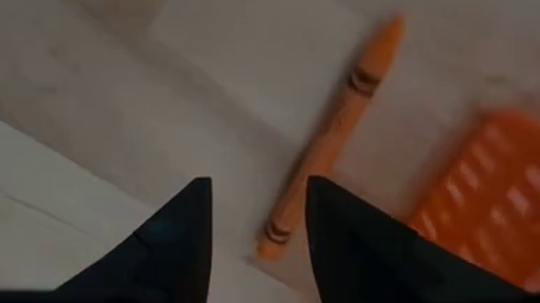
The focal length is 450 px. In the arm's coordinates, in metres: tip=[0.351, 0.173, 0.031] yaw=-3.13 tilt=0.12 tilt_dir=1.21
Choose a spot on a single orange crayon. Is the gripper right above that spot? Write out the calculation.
Single orange crayon: at (331, 138)
Where the gripper would land: (255, 119)
Error right in the picture: about 0.025 m
Error up in the picture: about -0.005 m
Picture right, in the arm's axes = (cos(yaw), sin(yaw)) = (cos(-3.13), sin(-3.13)) = (-1.000, -0.012)
Picture up, in the arm's axes = (-sin(yaw), cos(yaw)) = (0.012, -1.000)
Move = error right * picture right + error up * picture up = 0.025 * (-1.000, -0.012) + (-0.005) * (0.012, -1.000) = (-0.025, 0.005) m
Goal = tip + move = (0.351, 0.173) + (-0.025, 0.005) = (0.326, 0.178) m
Distance to move = sqrt((-0.025)^2 + 0.005^2) = 0.025 m
Lined up (within 0.02 m)? 0.025 >= 0.02, so no
